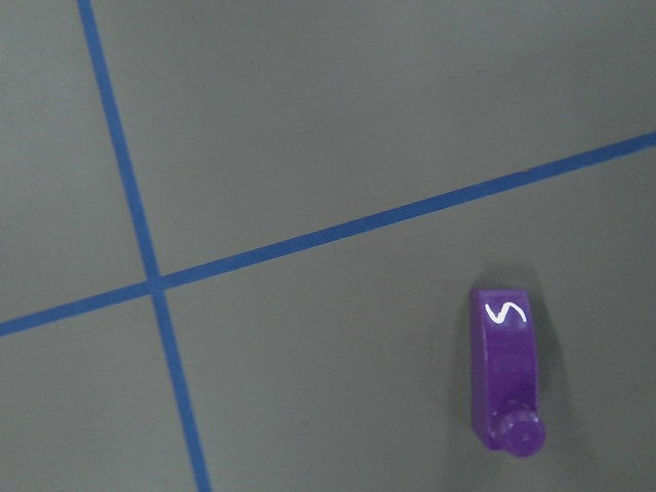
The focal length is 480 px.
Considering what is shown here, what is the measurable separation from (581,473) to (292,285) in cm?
21.6

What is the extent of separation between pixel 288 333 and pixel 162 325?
8.0 cm

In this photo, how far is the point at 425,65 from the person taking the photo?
1.019 feet

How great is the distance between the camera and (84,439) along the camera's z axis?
0.300m

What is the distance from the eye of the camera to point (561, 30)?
0.311 m

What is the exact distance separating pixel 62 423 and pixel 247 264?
154mm

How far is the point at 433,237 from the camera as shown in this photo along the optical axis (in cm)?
30.5

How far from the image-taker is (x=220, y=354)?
30.2cm

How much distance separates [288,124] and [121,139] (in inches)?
4.28

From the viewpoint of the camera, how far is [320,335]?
0.992 ft

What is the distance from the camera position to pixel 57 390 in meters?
0.302

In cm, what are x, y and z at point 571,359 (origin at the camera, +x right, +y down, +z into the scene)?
(15.3, 7.0, 30.0)

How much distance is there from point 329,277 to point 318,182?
0.201 ft

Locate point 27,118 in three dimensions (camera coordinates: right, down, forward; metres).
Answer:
(-0.197, -0.085, 0.310)

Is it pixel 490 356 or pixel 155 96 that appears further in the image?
pixel 155 96

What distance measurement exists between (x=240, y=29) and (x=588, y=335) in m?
0.299

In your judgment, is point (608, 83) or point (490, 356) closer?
point (490, 356)

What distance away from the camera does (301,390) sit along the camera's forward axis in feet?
0.987

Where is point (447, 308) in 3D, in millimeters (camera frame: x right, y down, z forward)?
(75, 38, 302)

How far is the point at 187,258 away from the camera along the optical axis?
305mm
